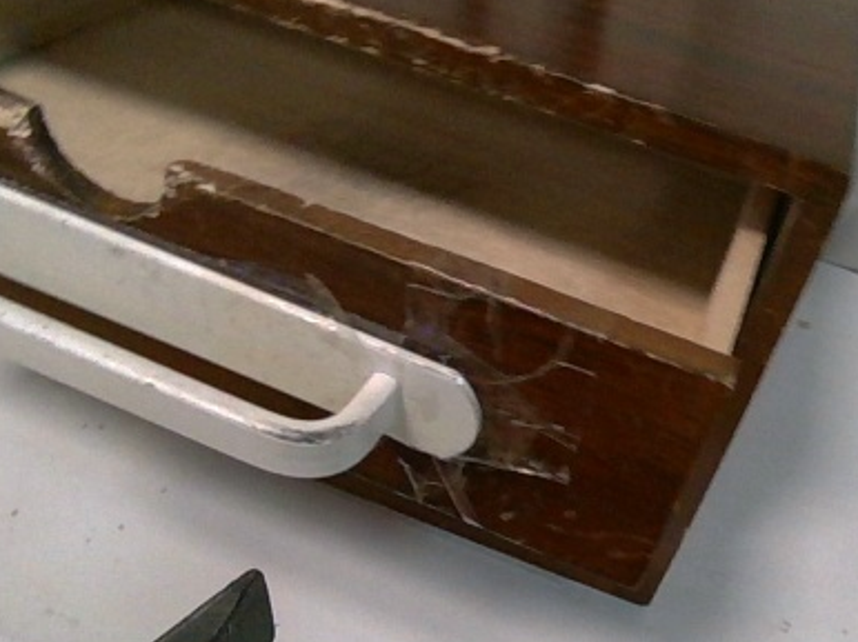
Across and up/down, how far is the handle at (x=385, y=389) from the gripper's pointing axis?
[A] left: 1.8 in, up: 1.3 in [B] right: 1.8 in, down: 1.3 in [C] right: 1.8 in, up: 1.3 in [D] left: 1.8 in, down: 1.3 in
D
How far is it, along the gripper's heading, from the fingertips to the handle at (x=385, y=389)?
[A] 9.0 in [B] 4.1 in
B
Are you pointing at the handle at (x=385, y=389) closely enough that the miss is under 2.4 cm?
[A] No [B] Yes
A
